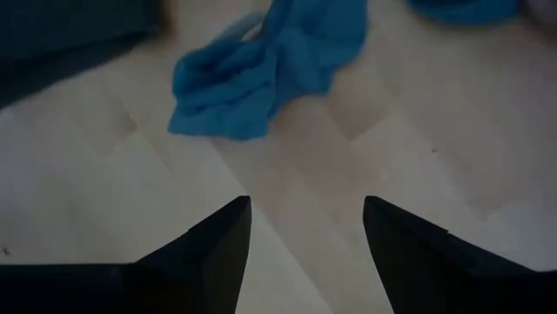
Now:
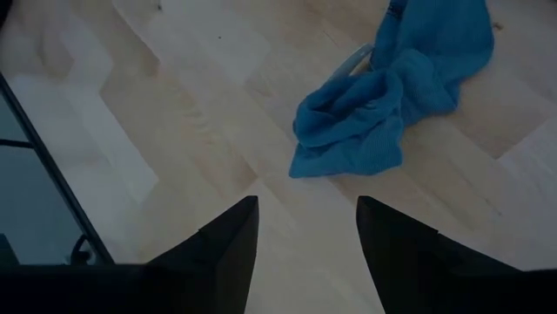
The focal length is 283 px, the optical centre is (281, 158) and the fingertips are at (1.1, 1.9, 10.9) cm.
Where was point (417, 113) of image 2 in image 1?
[292, 90]
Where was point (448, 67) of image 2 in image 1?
[325, 53]
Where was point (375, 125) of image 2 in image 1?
[246, 93]
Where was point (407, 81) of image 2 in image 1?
[285, 57]
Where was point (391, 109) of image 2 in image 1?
[261, 81]
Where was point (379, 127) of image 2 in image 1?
[249, 97]
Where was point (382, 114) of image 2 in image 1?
[251, 84]
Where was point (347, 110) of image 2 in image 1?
[228, 74]
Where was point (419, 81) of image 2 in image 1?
[296, 60]
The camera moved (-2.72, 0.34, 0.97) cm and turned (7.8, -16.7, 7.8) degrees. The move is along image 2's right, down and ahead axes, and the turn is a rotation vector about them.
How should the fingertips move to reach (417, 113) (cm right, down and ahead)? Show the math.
Same point in image 1: (292, 90)
Lens distortion: small
With the camera's turn undone = (292, 90) rotated by (-7.8, 16.7, -7.8) degrees = (369, 121)
Parallax in x = 369 − 417 = -48 px
Pixels from centre = 369 − 281 = 88 px
Depth = (focal length × move right − pixels from centre × move ahead) / parallax = (283 × (-2.72) − 88 × 0.97) / (-48) = (-769.76 − 85.36) / (-48) = -855.12 / (-48) = 17.8 cm
Right of the camera = (x − centre x) × depth / focal length = (417 − 281) × 17.8 / 283 = 8.6 cm
Down from the camera = (y − centre y) × depth / focal length = (113 − 158) × 17.8 / 283 = -2.8 cm
Offset = (right, down, depth) − fingertips = (8.6, -2.8, 17.8) − (1.1, 1.9, 10.9) = (7.5, -4.7, 6.9) cm
If I closed now, would that point be between the fingertips? no
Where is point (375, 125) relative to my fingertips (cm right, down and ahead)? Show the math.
Same point in image 1: (246, 93)
Lens distortion: small
With the camera's turn undone = (246, 93) rotated by (-7.8, 16.7, -7.8) degrees = (323, 132)
Parallax in x = 323 − 375 = -52 px
Pixels from centre = 323 − 281 = 42 px
Depth = (focal length × move right − pixels from centre × move ahead) / parallax = (283 × (-2.72) − 42 × 0.97) / (-52) = (-769.76 − 40.74) / (-52) = -810.5 / (-52) = 15.6 cm
Right of the camera = (x − centre x) × depth / focal length = (375 − 281) × 15.6 / 283 = 5.2 cm
Down from the camera = (y − centre y) × depth / focal length = (125 − 158) × 15.6 / 283 = -1.8 cm
Offset = (right, down, depth) − fingertips = (5.2, -1.8, 15.6) − (1.1, 1.9, 10.9) = (4.1, -3.7, 4.7) cm
If I closed now, would that point be between the fingertips? no
